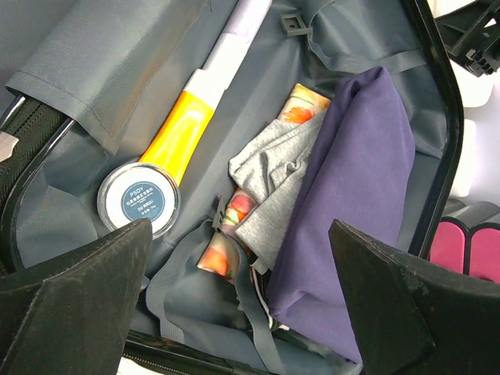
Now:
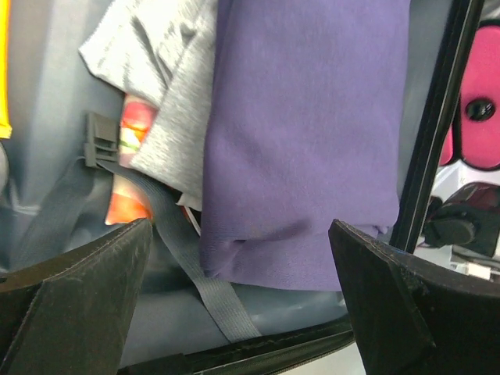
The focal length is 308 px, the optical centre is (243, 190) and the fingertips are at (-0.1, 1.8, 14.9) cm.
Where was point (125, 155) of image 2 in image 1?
[227, 225]
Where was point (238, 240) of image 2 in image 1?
[302, 291]
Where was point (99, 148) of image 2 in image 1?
[220, 218]
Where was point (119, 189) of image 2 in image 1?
[216, 246]
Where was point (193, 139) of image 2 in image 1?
[275, 227]
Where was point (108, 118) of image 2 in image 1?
[225, 201]
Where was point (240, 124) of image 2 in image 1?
[315, 226]
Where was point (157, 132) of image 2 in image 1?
[254, 217]
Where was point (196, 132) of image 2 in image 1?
[278, 223]
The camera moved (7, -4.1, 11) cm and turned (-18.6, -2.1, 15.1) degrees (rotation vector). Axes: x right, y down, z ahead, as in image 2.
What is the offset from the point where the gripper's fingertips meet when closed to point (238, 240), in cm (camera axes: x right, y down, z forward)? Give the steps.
Same point in image 1: (302, 291)
Lens distortion: small
With the camera's turn undone = (302, 291) rotated by (18.6, 2.1, -15.1) degrees = (322, 170)
Parallax in x = 322 - 238 = 84 px
Pixels from centre = 322 - 243 = 79 px
Depth = (focal length × move right - pixels from centre × move ahead) / parallax = (308 × 7 - 79 × 11) / 84 = (2156 - 869) / 84 = 1287 / 84 = 15.3 cm
Right of the camera = (x - centre x) × depth / focal length = (238 - 243) × 15.3 / 308 = -0.2 cm
Down from the camera = (y - centre y) × depth / focal length = (240 - 190) × 15.3 / 308 = 2.5 cm
From the fingertips = (right, down, depth) - fingertips = (-0.2, 2.5, 15.3) - (-0.1, 1.8, 14.9) = (-0.1, 0.7, 0.4) cm
Between the fingers? yes
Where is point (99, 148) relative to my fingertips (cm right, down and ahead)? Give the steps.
Same point in image 1: (220, 218)
Lens distortion: small
With the camera's turn undone = (220, 218) rotated by (18.6, 2.1, -15.1) degrees = (226, 122)
Parallax in x = 226 - 99 = 127 px
Pixels from centre = 226 - 243 = -17 px
Depth = (focal length × move right - pixels from centre × move ahead) / parallax = (308 × 7 - (-17) × 11) / 127 = (2156 - (-187)) / 127 = 2343 / 127 = 18.4 cm
Right of the camera ≈ -8.8 cm
Down from the camera ≈ -2.5 cm
From the fingertips = (right, down, depth) - fingertips = (-8.8, -2.5, 18.4) - (-0.1, 1.8, 14.9) = (-8.7, -4.3, 3.5) cm
Between the fingers? no
